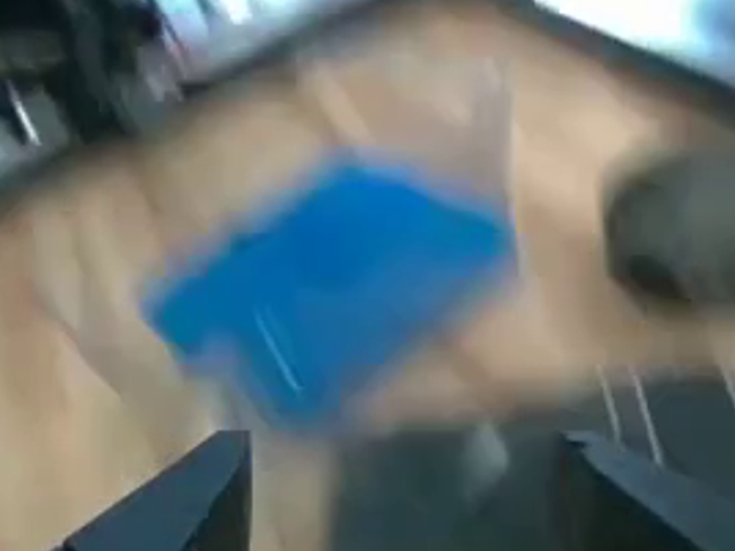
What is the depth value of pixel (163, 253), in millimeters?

647 millimeters

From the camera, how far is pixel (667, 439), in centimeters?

39.0 centimeters

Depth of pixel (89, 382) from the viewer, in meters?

0.551 meters

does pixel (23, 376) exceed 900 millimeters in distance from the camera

nope

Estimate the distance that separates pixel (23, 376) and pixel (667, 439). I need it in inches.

16.0 inches

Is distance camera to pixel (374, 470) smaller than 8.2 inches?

nope

